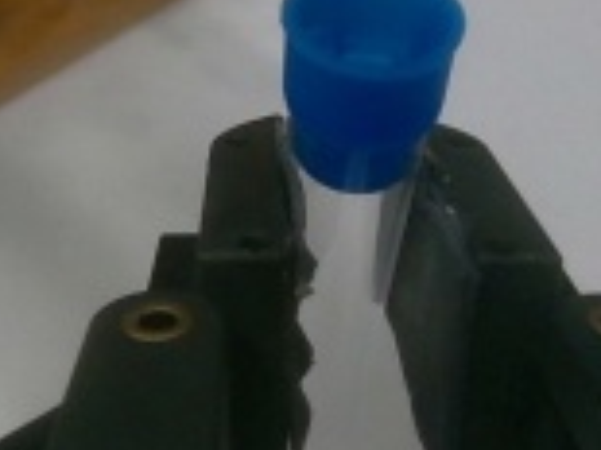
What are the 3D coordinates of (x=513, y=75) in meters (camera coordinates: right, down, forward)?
(0.070, -0.050, 0.281)

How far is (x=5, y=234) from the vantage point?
23.8cm

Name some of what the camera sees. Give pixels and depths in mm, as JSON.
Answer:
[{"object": "blue-capped tube", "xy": [370, 79], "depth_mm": 64}]

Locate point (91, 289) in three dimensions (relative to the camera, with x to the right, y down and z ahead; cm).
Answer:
(-5.7, 1.7, 23.1)

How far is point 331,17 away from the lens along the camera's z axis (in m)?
0.067

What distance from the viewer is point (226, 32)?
0.938ft

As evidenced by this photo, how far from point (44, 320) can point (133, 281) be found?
2.6 centimetres

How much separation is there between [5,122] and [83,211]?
0.044 metres

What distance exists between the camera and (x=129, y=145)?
0.258 m

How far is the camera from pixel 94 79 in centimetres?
27.1

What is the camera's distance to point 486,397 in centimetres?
7.7

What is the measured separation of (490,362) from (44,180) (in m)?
0.198

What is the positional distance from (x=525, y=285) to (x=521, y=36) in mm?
235

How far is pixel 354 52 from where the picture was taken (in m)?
0.066

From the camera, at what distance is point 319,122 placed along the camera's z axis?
0.069 meters
